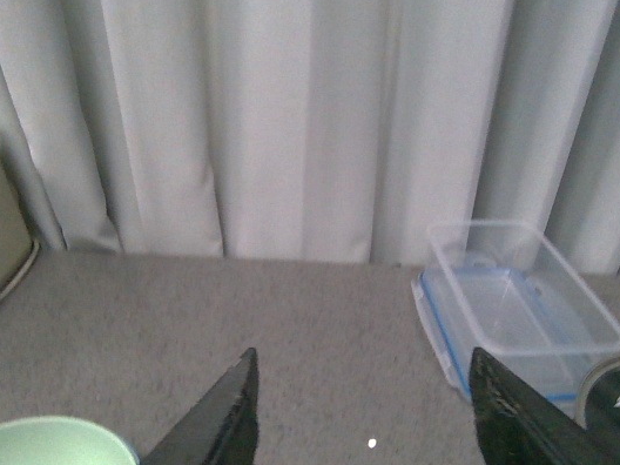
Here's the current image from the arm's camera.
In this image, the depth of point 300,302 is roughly 53.4 centimetres.
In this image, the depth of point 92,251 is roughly 61.4 centimetres.
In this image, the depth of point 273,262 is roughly 60.4 centimetres.
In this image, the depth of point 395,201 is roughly 57.7 centimetres.
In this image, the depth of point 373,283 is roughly 56.5 centimetres.
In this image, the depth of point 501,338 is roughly 48.1 centimetres.
